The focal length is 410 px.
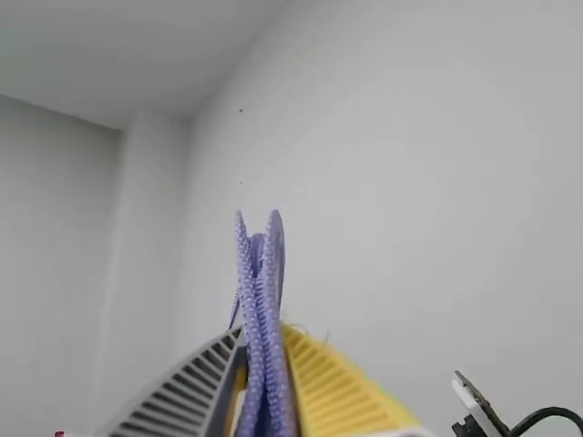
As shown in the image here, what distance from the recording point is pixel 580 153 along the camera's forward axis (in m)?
0.412

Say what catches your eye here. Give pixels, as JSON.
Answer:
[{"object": "zipper", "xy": [260, 301]}]

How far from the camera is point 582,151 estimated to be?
1.349ft
